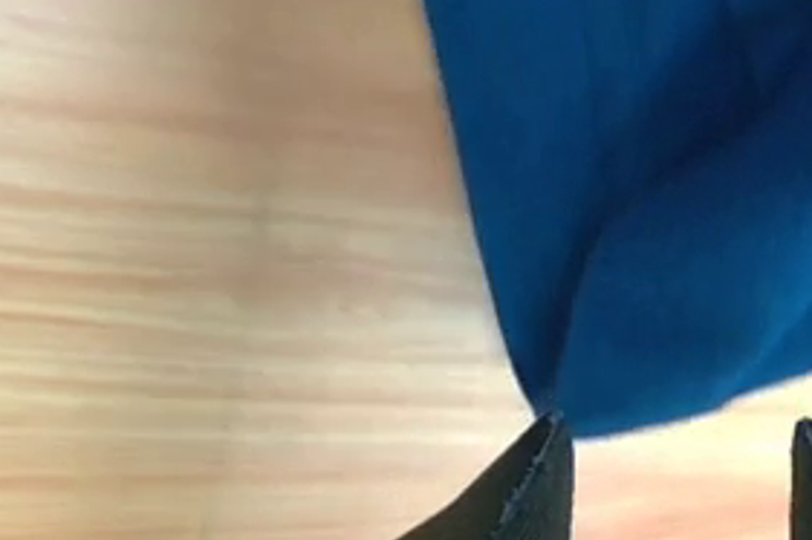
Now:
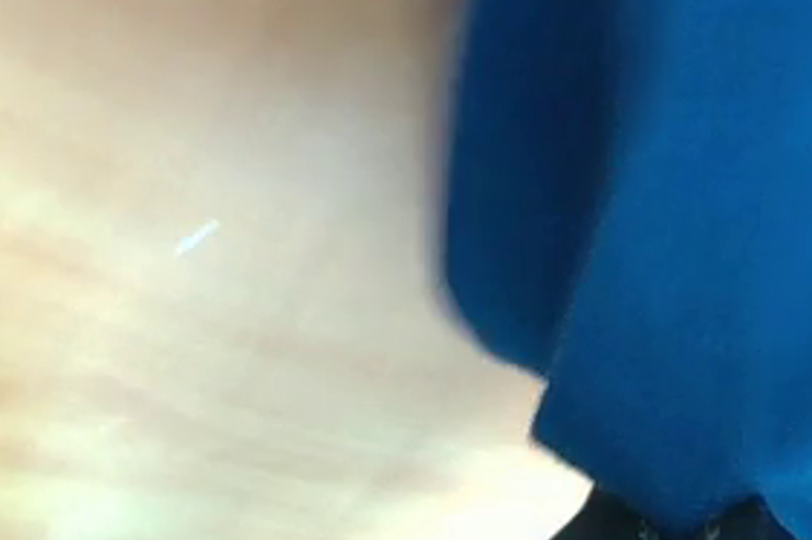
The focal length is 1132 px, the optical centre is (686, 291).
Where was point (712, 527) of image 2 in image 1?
on the gripper
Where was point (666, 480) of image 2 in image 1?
on the gripper
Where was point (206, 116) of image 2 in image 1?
out of view
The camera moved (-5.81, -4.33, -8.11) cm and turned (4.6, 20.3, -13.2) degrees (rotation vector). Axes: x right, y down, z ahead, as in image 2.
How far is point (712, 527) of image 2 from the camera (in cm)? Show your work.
In image 1: it moves with the camera, so can't triangulate
Depth ~ 10.2 cm
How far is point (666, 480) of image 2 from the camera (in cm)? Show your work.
In image 1: it moves with the camera, so can't triangulate
Depth ~ 11.7 cm
